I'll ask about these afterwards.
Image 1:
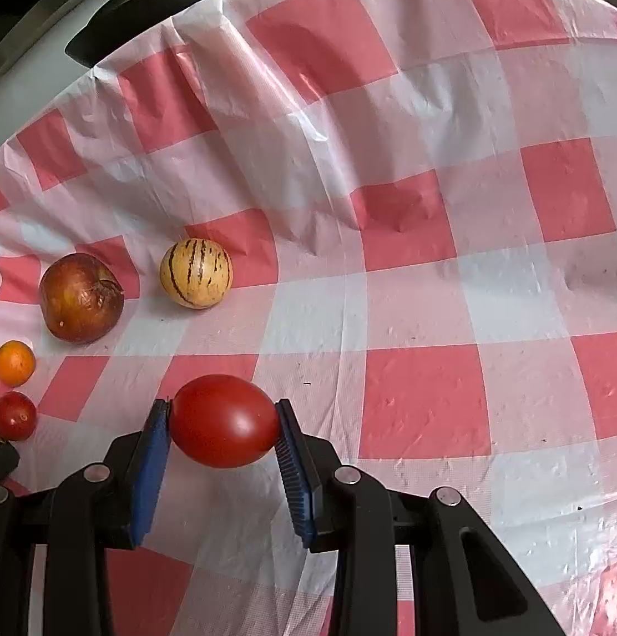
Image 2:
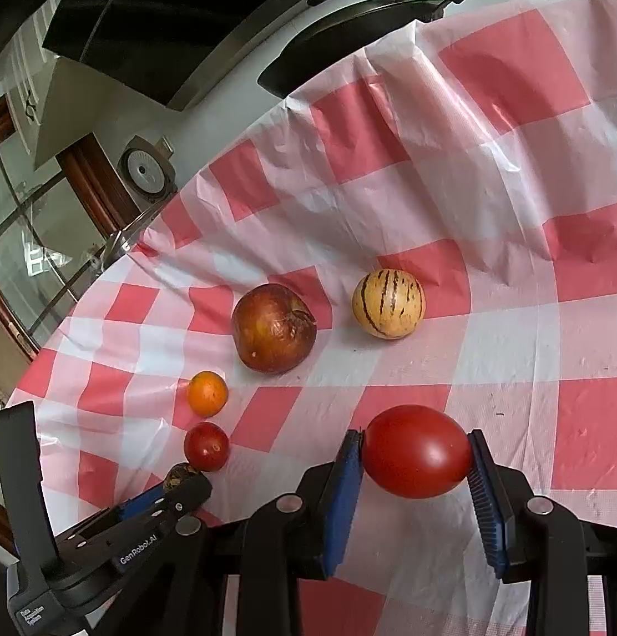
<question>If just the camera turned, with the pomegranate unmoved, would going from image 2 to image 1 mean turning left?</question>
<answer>no</answer>
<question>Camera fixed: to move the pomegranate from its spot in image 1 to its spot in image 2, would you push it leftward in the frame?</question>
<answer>no</answer>
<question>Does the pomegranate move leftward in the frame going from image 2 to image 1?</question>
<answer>yes</answer>
